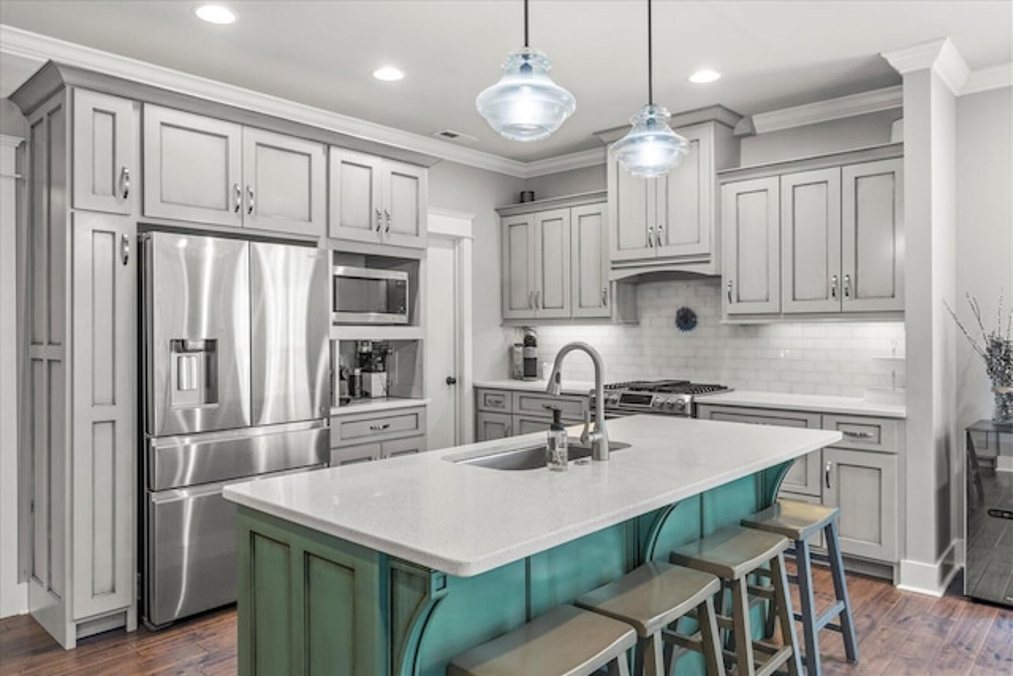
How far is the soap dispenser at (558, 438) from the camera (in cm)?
232.0
